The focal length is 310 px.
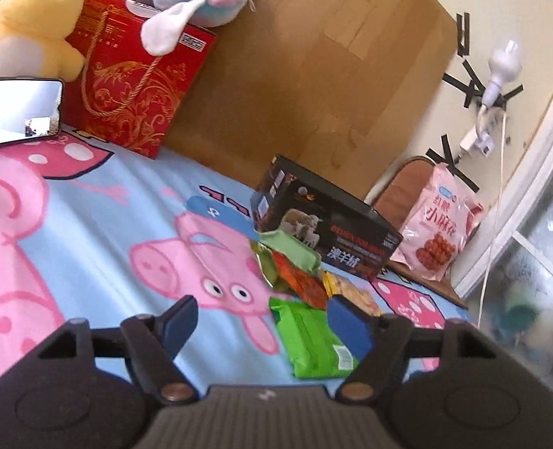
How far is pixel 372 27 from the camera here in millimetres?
422

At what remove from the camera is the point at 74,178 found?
237mm

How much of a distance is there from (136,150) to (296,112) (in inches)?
10.60

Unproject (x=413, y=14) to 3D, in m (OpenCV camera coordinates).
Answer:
(0.253, -0.385, 0.413)

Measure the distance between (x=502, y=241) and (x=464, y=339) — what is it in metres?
0.81

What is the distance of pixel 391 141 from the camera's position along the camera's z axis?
1.772 feet

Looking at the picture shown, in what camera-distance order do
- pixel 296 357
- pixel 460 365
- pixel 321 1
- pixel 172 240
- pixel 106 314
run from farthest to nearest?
pixel 321 1 → pixel 172 240 → pixel 296 357 → pixel 106 314 → pixel 460 365

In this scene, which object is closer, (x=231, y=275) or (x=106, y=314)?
(x=106, y=314)

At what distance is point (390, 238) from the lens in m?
0.39

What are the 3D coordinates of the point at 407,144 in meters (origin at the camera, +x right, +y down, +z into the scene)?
(0.260, -0.158, 0.548)

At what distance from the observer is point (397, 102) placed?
497 millimetres

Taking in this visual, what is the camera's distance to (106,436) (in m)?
0.04

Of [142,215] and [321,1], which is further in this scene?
[321,1]

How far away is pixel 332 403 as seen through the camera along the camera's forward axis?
53 mm

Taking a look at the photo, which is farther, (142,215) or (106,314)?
(142,215)

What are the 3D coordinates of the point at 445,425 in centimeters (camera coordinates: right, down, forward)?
(3.3, 3.9, 4.2)

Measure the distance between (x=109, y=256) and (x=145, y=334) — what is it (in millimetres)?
134

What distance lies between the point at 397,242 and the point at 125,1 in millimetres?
483

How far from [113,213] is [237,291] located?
0.415 feet

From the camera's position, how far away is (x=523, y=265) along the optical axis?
1.959 ft

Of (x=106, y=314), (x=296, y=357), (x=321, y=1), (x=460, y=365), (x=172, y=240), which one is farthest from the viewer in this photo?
(x=321, y=1)

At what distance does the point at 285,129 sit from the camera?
50.5 cm

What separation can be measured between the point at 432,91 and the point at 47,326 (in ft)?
2.14
